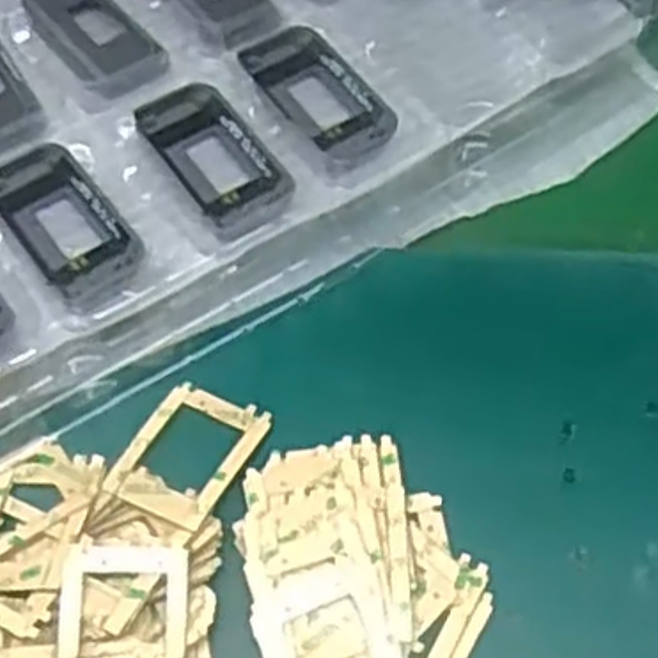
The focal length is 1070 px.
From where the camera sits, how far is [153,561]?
344 millimetres

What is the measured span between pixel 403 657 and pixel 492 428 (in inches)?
3.59

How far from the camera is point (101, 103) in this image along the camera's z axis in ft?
1.446

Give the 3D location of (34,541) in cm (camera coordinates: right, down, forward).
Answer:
(-9.9, 7.2, 35.4)

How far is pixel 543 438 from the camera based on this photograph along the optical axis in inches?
15.28

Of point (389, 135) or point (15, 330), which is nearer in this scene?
point (15, 330)

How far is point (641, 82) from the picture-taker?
480mm

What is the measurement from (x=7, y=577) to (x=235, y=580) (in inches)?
2.95

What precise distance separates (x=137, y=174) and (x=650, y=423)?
0.215 metres

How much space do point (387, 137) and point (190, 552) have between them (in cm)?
18.5

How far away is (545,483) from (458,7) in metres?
0.221

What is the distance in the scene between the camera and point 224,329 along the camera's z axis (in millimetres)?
407

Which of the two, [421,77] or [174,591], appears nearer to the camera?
[174,591]

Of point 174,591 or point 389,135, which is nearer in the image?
point 174,591

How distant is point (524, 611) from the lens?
0.354 meters

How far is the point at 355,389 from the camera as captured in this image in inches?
15.55

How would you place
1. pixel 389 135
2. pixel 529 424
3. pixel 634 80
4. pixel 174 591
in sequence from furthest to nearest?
pixel 634 80, pixel 389 135, pixel 529 424, pixel 174 591

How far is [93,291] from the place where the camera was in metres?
0.387

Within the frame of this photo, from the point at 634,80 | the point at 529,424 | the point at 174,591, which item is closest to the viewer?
the point at 174,591

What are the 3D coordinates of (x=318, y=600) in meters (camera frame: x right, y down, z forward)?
(-0.004, 0.089, 0.348)

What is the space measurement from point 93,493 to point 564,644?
6.50 inches

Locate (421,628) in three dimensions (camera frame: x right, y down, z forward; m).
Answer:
(0.030, 0.097, 0.348)

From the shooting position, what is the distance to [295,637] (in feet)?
1.126
